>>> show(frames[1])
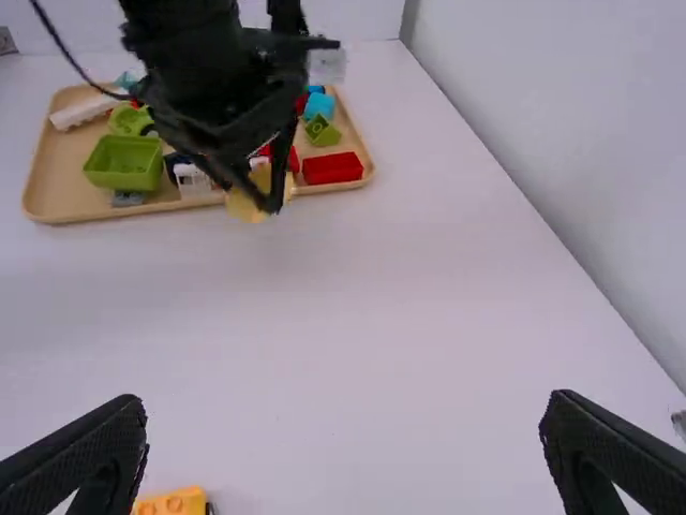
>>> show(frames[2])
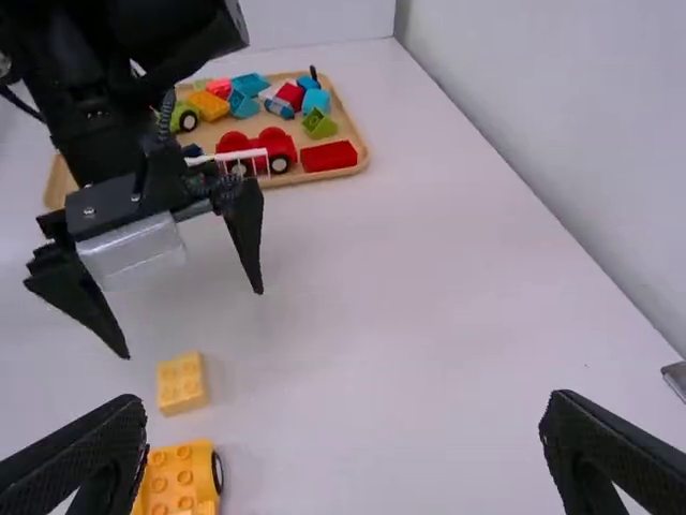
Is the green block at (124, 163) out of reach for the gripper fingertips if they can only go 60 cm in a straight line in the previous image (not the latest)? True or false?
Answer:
false
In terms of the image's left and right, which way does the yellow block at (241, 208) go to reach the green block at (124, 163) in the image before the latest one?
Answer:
left
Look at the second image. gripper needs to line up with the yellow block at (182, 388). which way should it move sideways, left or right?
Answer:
left
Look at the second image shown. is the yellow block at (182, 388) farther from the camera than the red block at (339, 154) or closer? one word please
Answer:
closer
